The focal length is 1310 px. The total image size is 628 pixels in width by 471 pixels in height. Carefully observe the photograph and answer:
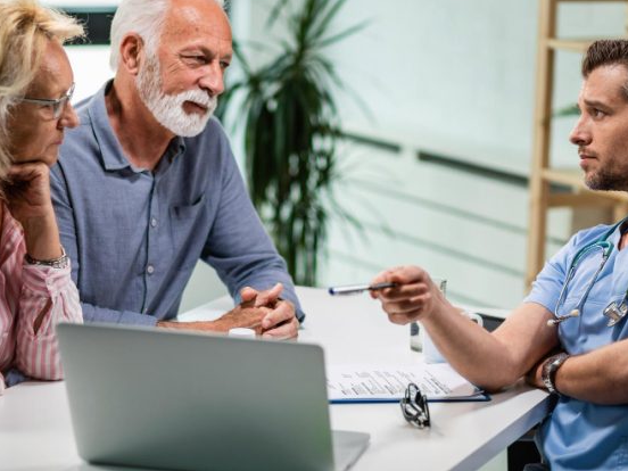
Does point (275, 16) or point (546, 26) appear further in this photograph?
point (275, 16)

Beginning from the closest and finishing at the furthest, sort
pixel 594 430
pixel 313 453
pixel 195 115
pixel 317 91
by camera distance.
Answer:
pixel 313 453 → pixel 594 430 → pixel 195 115 → pixel 317 91

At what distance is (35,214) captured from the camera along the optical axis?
2157 mm

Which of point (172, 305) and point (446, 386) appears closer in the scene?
point (446, 386)

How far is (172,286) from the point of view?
2.74 m

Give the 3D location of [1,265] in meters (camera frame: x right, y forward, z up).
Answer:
(-0.51, 2.13, -0.05)

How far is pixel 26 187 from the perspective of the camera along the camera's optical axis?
2.17 meters

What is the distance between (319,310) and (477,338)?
0.65 m

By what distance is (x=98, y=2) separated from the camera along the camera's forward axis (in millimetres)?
4891

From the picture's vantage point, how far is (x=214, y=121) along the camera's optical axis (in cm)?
282

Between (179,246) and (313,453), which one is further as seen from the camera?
(179,246)

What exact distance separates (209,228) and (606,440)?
1.07 metres

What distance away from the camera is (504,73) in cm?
446

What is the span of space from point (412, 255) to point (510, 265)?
0.53 m

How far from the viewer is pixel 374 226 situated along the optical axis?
5.11 meters

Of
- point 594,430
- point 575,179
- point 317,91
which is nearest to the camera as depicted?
point 594,430

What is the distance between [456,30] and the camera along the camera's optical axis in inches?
182

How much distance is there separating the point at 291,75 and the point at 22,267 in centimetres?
258

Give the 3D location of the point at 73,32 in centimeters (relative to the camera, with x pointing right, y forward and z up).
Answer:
(-38, 210, 32)

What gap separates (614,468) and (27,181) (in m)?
1.05

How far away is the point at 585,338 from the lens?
2.13 meters

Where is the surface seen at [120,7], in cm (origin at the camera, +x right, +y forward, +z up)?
(-40, 270, 47)

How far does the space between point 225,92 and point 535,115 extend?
1.22 metres
